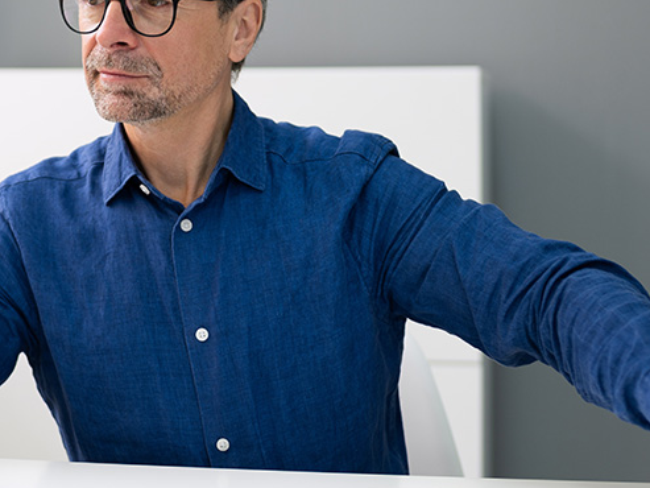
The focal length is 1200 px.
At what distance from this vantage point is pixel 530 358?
5.11 ft

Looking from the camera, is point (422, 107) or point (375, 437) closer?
point (375, 437)

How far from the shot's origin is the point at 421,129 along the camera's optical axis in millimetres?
2607

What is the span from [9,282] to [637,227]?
1.66m

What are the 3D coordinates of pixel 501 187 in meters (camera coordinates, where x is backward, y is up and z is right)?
(-2.85, 0.13, 0.41)

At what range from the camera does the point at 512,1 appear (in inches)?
111

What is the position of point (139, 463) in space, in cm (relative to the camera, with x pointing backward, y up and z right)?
(-160, -29, -25)

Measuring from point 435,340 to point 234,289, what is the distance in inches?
40.7

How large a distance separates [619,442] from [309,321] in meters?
1.45

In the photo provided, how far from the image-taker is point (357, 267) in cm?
169

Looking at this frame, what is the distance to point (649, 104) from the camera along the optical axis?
2.80 metres

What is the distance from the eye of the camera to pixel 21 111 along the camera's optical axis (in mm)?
2732

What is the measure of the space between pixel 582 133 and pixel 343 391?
136 cm

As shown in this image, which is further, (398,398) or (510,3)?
(510,3)

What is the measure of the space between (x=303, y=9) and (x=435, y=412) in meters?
1.43

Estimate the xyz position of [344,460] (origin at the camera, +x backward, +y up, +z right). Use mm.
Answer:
(-1658, -296, 26)

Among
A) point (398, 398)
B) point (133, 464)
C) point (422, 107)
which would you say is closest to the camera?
point (133, 464)

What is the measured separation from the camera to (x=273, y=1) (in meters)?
2.91

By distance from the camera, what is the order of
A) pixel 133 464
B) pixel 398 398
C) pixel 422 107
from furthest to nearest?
pixel 422 107
pixel 398 398
pixel 133 464

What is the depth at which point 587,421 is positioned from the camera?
113 inches

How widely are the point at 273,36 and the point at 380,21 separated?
260 millimetres

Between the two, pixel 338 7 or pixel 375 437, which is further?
pixel 338 7

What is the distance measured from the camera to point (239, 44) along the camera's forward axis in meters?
1.91
